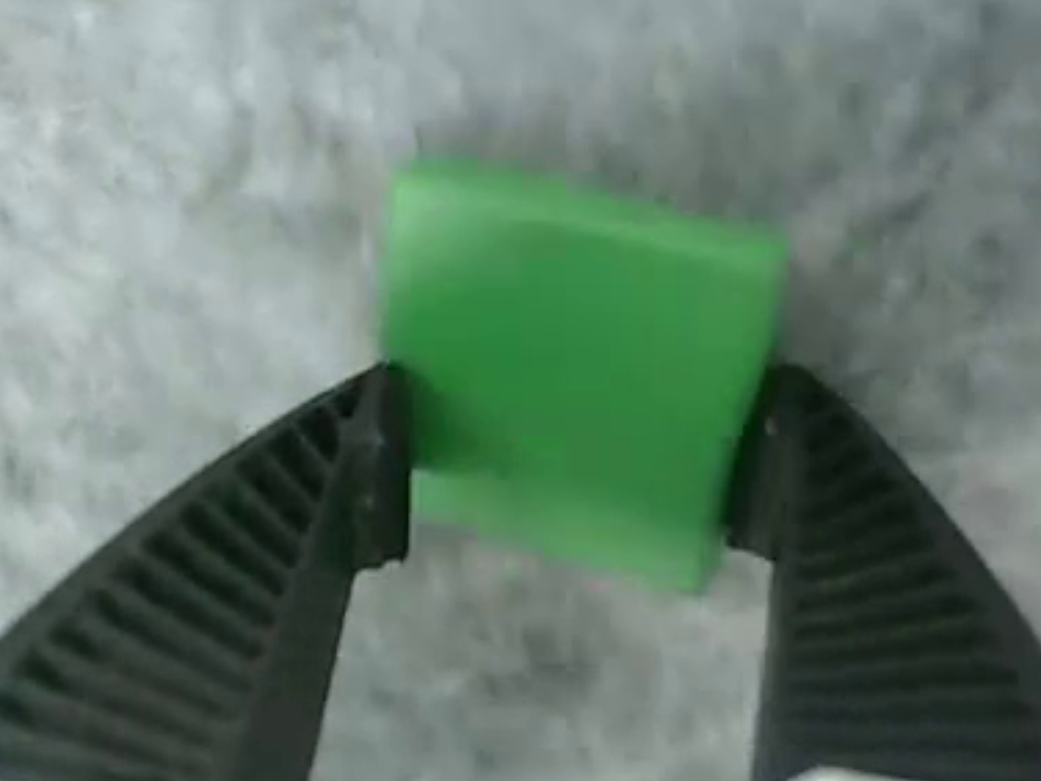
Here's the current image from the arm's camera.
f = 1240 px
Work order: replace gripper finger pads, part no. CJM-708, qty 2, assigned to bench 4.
<question>Quick check: width of the green square at <575, 324>, in m? Just the number.</question>
<answer>0.035</answer>
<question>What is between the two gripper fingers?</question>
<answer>A green square block is between the fingers.</answer>
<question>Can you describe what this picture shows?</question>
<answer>Two black ribbed gripper fingers are on either side of a green square block, over a blurry, mottled grey surface.</answer>
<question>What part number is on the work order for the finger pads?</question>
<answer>The part number is CJM-708.</answer>
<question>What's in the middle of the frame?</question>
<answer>It's a plain green, square-shaped block.</answer>
